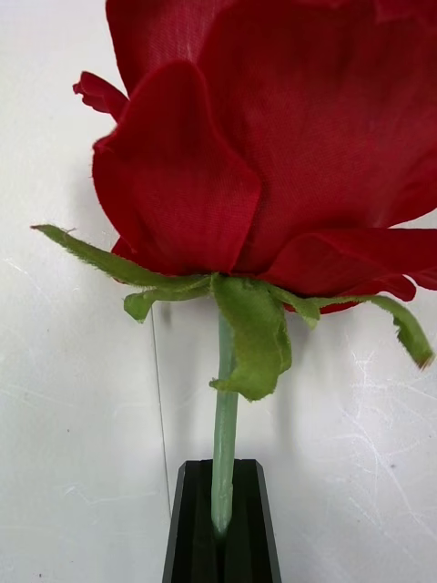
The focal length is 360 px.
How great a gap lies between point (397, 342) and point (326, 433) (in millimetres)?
36

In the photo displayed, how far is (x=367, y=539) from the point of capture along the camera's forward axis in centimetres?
10.8

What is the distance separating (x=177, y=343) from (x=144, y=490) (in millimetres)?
49

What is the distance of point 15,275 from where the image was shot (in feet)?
0.407

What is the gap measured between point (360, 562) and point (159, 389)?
0.081 meters

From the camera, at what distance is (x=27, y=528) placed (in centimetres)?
11.8

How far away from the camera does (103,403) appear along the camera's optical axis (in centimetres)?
11.8

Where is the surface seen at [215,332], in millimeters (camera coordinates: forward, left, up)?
(116, 0, -13)

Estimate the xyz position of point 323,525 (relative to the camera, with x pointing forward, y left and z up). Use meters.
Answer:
(0.110, -0.034, -0.072)

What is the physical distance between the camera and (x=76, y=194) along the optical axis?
0.124m

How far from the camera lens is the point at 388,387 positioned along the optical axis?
111 millimetres

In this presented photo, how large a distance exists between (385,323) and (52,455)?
4.61 inches

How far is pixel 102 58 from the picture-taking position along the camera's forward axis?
0.127 m

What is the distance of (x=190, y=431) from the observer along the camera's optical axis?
0.115 metres
